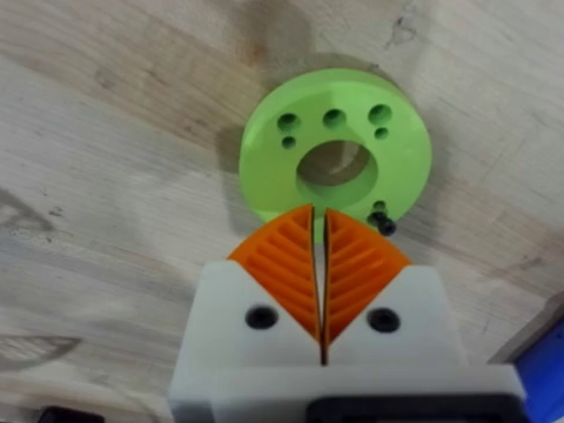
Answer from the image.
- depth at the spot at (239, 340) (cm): 11.1
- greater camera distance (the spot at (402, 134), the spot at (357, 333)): spot at (402, 134)
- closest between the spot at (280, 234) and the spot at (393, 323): spot at (393, 323)
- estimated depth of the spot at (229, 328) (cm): 11.4
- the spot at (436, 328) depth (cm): 11.0
